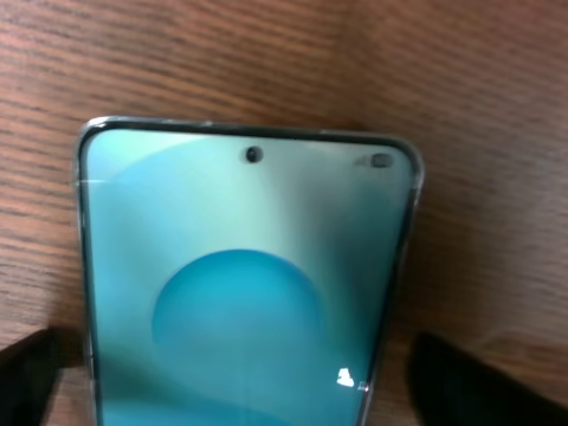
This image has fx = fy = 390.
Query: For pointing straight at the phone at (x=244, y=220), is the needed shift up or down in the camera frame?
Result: up
